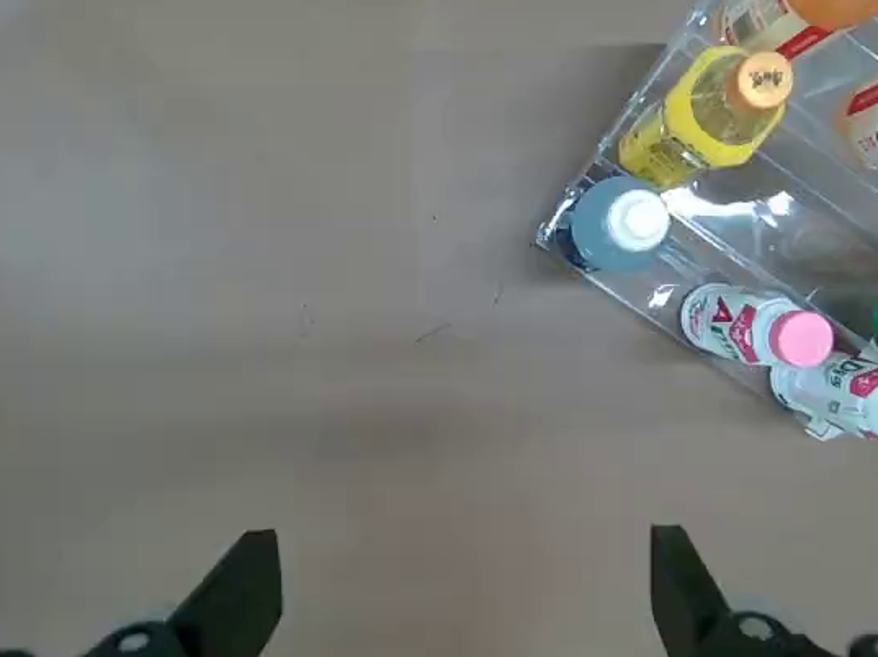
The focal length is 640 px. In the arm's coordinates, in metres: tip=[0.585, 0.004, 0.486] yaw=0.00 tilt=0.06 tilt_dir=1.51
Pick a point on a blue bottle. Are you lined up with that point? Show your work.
Blue bottle: at (613, 229)
Going straight down, the gripper lands at: (497, 337)
Gap right in the image ≈ 0.078 m
Gap up in the image ≈ 0.092 m
Image right, in the arm's axes = (cos(yaw), sin(yaw)) = (cos(0.00), sin(0.00)) = (1.000, 0.000)
Image up, in the arm's axes = (-sin(yaw), cos(yaw)) = (0.000, 1.000)
Move = gap right × image right + gap up × image up = 0.078 × (1.000, 0.000) + 0.092 × (0.000, 1.000) = (0.078, 0.092) m
New position = tip + move = (0.585, 0.004) + (0.078, 0.092) = (0.663, 0.096) m
Length of the move = √(0.078² + 0.092²) = 0.121 m
Lined up (within 0.02 m)? 0.121 ≥ 0.02, so no
